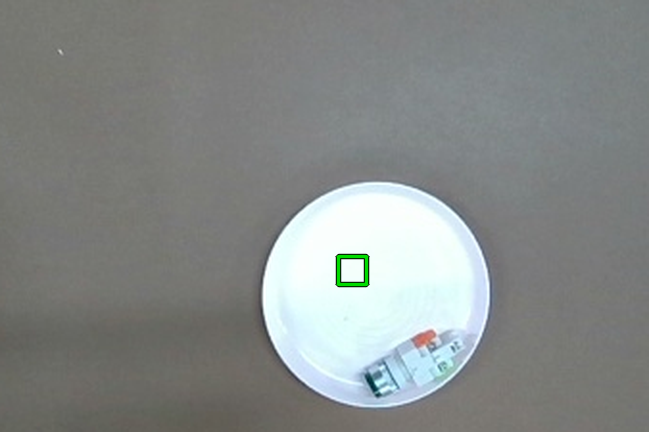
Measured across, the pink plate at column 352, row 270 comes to 18.8 cm.
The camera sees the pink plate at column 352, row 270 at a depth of 61.8 cm.
